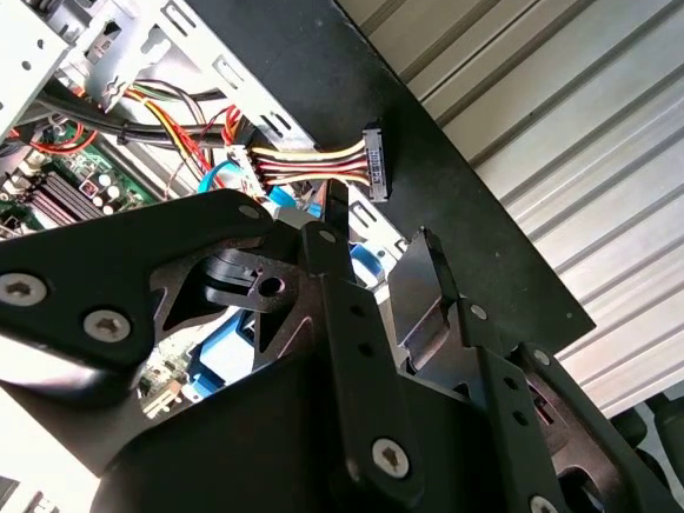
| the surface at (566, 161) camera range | 33.8 centimetres |
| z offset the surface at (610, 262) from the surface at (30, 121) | 10.3 centimetres |
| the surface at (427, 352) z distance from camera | 12.2 centimetres |
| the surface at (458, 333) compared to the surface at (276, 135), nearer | the surface at (458, 333) |
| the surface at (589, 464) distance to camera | 9.6 centimetres |
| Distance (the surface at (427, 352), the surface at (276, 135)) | 9.4 centimetres |
